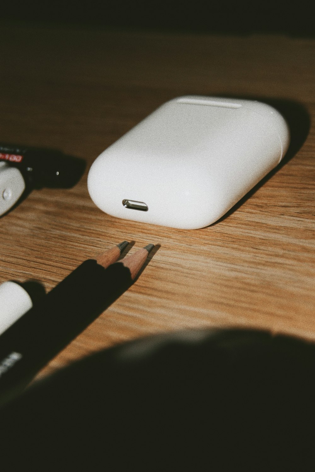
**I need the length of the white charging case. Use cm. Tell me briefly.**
Measured along its longest side, the white charging case is about 5.7 centimetres.

